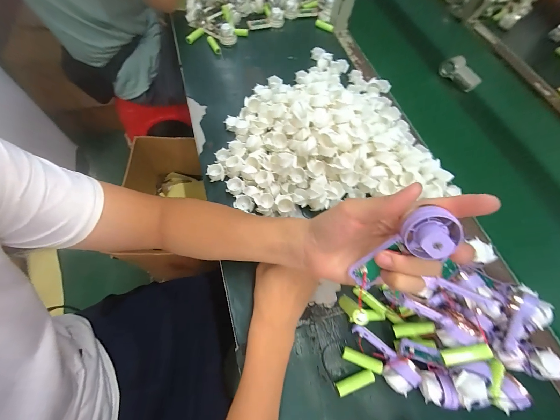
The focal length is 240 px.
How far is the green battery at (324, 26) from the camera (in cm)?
64.5
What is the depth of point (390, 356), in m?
0.289
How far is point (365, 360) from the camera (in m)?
0.310
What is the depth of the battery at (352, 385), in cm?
30.7
